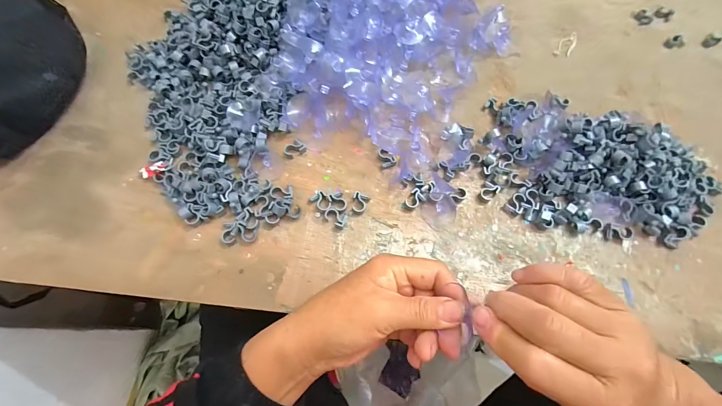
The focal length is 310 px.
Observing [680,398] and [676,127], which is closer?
[680,398]

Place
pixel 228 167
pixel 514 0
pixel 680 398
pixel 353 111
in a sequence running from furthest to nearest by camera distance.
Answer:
1. pixel 514 0
2. pixel 353 111
3. pixel 228 167
4. pixel 680 398

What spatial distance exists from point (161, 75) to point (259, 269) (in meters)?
0.295

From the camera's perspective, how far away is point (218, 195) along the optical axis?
345 millimetres

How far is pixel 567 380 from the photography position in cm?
15.7

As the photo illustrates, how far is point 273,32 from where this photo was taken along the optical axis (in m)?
0.421

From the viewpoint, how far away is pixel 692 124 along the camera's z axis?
435mm

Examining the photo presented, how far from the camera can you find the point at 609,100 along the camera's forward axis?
1.484 feet

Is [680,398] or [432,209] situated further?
[432,209]

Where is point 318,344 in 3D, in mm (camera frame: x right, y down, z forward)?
(-28, 91, 203)

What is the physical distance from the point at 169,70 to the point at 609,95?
615 mm

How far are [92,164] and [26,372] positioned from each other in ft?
1.623

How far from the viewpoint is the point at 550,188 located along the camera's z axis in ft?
1.205

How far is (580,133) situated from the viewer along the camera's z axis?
368 mm

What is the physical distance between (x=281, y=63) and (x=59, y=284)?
33.8 cm

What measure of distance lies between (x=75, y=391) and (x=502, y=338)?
2.947 feet

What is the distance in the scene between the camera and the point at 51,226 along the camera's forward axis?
337mm

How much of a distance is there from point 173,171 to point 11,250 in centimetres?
17.3

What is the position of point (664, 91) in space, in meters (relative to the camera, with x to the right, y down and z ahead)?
(0.447, -0.164, 0.463)

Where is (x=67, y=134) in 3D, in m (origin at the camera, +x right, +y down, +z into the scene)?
(-0.364, -0.084, 0.390)

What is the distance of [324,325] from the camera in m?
0.206

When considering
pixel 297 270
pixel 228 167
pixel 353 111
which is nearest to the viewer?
pixel 297 270

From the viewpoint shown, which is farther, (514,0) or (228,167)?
(514,0)
